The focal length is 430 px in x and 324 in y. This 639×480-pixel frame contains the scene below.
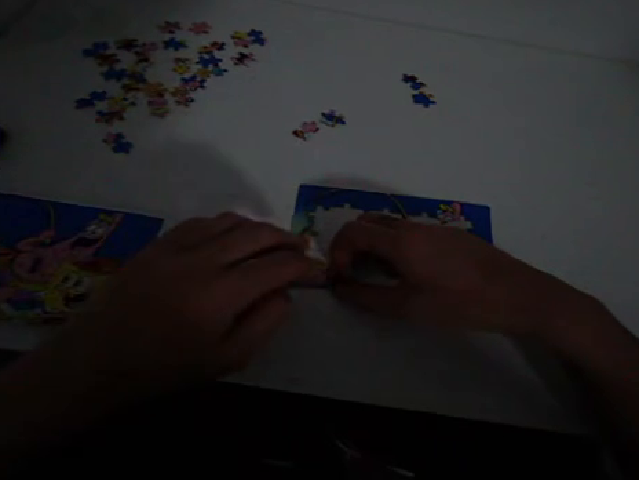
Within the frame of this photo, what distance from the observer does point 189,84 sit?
0.35 meters

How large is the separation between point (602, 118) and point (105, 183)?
0.43m

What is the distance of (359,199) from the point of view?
0.33 m

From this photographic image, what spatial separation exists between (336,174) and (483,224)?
125mm

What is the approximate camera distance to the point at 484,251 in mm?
260

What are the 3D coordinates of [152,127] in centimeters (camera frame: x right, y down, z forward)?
(-13.4, -11.9, 33.1)

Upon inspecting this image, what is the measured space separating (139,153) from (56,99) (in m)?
0.10

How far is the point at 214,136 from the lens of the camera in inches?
13.23

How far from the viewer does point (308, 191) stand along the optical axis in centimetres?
32.9

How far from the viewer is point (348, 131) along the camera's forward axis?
35.2 cm

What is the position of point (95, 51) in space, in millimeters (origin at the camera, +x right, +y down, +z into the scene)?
(-200, -221, 353)

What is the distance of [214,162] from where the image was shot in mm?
327

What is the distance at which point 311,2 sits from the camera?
0.37 m

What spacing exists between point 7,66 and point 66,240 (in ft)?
0.73

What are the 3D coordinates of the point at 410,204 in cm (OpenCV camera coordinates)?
(7.1, -3.6, 33.3)

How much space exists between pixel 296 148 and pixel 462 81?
185mm

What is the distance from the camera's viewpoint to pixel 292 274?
0.706 feet

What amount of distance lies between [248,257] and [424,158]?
0.704ft
